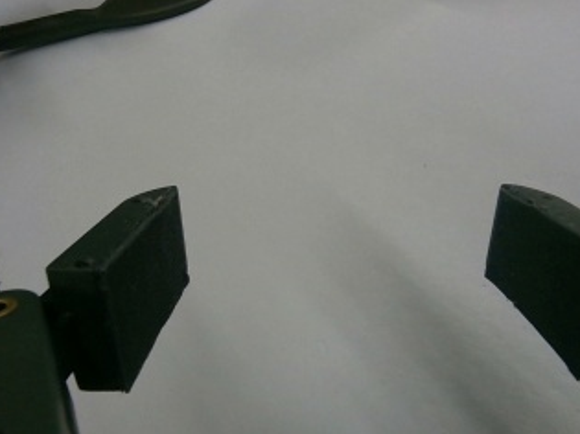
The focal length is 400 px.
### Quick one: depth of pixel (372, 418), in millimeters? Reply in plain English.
The distance between the lens and pixel (372, 418) is 127 millimeters.

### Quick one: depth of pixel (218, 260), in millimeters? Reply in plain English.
The distance between the lens and pixel (218, 260) is 180 millimeters.

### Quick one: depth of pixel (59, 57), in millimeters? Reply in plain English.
The distance between the lens and pixel (59, 57) is 339 millimeters.

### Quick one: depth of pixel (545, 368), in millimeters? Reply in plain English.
The distance between the lens and pixel (545, 368) is 118 millimeters.

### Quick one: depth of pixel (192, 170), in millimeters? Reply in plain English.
The distance between the lens and pixel (192, 170) is 216 millimeters.

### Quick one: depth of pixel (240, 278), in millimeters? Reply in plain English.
The distance between the lens and pixel (240, 278) is 171 millimeters.

